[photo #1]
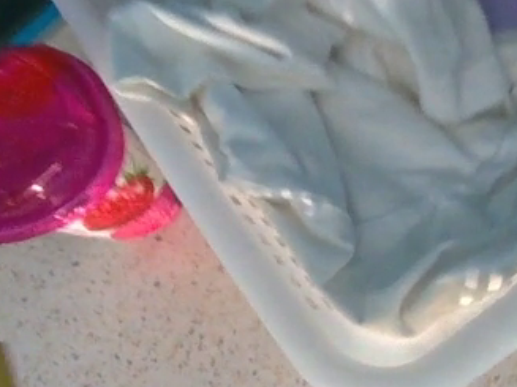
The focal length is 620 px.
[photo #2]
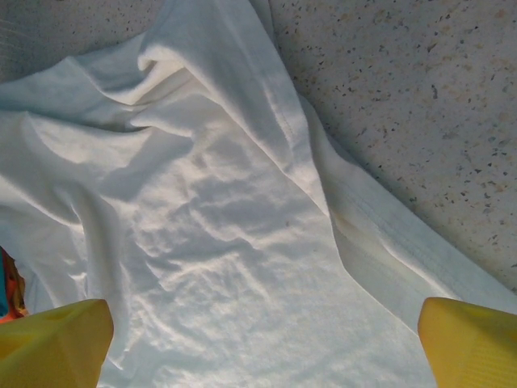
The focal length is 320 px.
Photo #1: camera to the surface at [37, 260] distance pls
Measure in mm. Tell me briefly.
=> Approximately 398 millimetres.
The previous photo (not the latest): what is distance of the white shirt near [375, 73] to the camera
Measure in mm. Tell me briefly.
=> Maybe 287 millimetres.
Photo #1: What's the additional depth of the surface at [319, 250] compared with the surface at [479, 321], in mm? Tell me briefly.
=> By about 51 millimetres.
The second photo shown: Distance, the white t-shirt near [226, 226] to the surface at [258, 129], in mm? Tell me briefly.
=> Close to 82 millimetres.
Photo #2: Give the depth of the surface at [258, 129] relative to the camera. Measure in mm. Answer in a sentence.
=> It's roughly 232 millimetres from the lens.
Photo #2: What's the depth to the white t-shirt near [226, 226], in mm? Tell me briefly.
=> About 257 millimetres from the camera.
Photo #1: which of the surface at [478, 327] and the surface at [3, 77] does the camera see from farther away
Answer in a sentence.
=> The surface at [3, 77] is farther.
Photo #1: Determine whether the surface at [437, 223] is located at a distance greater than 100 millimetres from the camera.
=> Yes.
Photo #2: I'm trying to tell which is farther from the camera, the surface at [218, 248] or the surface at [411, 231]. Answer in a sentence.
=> It would be the surface at [218, 248].
